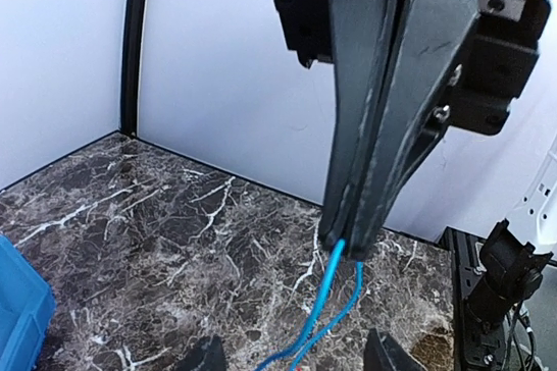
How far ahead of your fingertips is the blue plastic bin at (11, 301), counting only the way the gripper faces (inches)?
Looks like 4.9 inches.
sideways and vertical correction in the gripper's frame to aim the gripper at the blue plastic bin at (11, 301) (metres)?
The gripper should go 0.293 metres to the left and 0.152 metres down.
